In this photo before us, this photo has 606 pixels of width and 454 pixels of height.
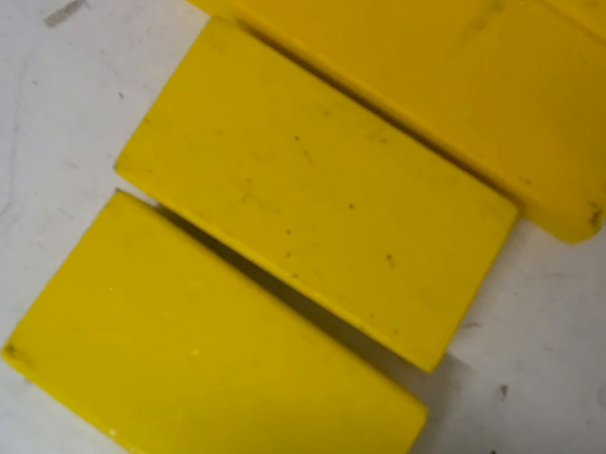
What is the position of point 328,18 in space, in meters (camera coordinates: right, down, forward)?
(0.005, -0.033, 0.098)

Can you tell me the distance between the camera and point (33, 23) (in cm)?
11.9

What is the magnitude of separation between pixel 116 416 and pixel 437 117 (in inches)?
2.66

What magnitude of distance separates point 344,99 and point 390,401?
4.7cm

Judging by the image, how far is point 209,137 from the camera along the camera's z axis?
97 mm

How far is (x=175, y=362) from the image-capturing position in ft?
0.303

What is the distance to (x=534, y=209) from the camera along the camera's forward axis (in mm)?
92

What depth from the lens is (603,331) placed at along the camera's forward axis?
0.098m

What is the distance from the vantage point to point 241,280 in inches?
3.68

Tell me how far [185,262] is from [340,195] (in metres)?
0.027

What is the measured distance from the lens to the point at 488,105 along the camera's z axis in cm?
9.3

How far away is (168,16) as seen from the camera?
0.383ft

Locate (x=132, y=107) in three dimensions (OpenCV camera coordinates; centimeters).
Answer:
(-3.0, -2.1, 11.5)

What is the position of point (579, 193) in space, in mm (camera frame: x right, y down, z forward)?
(47, -5, 88)

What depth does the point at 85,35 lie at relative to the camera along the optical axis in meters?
0.118

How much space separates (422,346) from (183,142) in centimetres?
4.9

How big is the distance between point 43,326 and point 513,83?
0.084 m

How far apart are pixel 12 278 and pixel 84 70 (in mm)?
38
